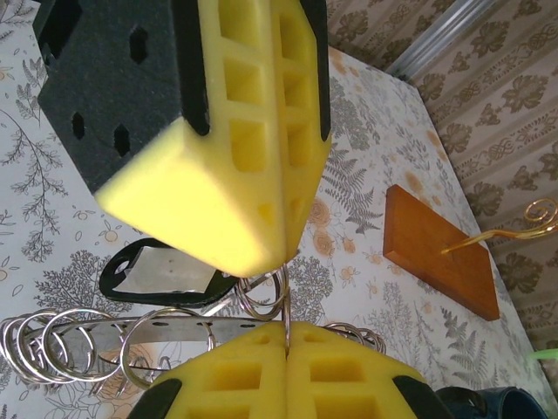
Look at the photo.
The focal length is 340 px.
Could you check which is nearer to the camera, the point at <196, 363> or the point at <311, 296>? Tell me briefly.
That would be the point at <196, 363>.
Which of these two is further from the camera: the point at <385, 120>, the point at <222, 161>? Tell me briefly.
The point at <385, 120>, it's more distant.
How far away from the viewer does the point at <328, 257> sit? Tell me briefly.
0.381 metres from the camera.
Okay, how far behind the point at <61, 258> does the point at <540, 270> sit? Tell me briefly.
About 0.300 metres.
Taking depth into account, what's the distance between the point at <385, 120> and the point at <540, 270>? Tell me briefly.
That's roughly 0.352 metres.
